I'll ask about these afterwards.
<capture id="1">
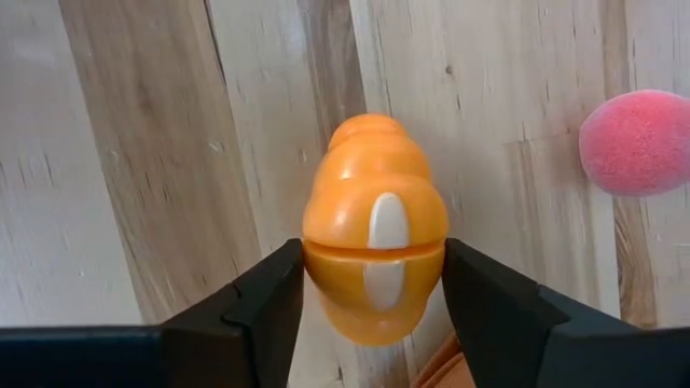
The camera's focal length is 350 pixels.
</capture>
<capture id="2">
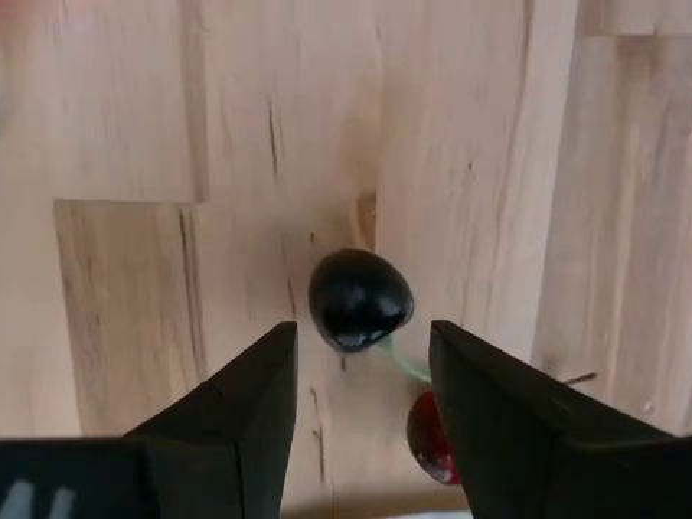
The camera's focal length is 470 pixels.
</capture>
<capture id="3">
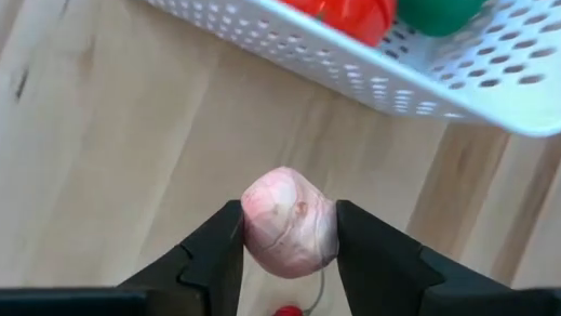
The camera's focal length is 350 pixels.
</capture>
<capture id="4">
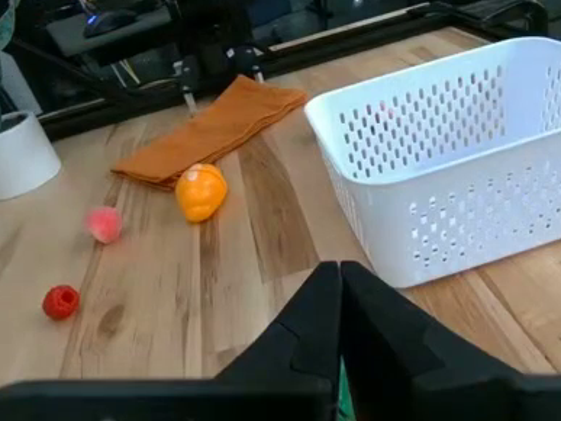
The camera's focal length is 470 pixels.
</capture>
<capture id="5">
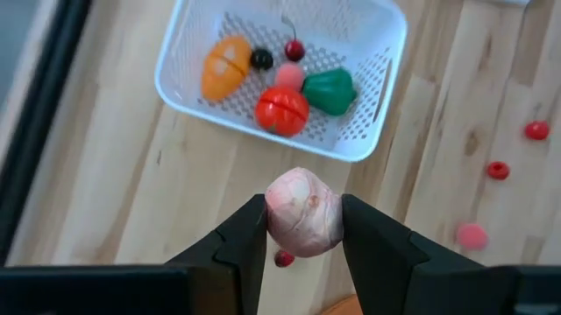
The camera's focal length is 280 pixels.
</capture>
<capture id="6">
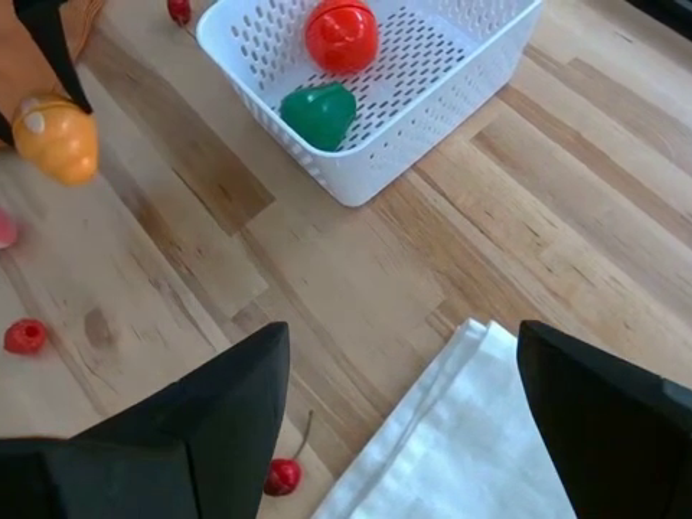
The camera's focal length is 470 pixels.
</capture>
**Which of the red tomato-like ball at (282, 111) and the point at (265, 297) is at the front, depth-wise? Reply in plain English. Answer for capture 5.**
the red tomato-like ball at (282, 111)

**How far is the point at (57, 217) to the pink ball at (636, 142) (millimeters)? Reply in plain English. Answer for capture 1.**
~184 millimetres

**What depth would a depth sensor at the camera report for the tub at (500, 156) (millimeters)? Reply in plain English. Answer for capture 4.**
The depth is 238 millimetres.

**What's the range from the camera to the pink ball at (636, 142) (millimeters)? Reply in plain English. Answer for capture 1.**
The camera is 105 millimetres from the pink ball at (636, 142).

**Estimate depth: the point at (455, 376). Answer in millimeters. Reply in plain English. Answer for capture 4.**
57 millimetres, roughly.

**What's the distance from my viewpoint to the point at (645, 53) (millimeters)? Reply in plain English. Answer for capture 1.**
I'd say 126 millimetres.

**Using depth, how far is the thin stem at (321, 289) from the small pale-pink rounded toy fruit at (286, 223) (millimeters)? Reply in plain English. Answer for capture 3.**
Straight line: 119 millimetres.

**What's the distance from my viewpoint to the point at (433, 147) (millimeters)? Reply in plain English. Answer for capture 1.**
122 millimetres from the camera.

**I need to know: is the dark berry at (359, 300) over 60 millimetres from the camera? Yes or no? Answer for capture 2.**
yes

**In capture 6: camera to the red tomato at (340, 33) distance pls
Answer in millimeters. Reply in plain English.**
The camera is 332 millimetres from the red tomato at (340, 33).

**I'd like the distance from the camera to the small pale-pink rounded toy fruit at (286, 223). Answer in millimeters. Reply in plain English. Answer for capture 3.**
I'd estimate 93 millimetres.

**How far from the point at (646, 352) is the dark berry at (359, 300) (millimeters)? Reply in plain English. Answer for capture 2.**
Looks like 82 millimetres.

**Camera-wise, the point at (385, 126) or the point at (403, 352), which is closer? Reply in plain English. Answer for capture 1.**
The point at (385, 126) is in front.

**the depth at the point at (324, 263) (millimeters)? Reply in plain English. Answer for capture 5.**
335 millimetres.

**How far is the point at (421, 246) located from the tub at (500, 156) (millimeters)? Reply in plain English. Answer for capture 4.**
Close to 66 millimetres.

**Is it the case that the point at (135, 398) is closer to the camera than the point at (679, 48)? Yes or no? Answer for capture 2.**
no

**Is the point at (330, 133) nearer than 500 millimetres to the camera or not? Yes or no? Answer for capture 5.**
yes

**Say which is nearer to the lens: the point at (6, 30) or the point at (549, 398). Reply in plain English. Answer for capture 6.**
The point at (549, 398) is closer to the camera.

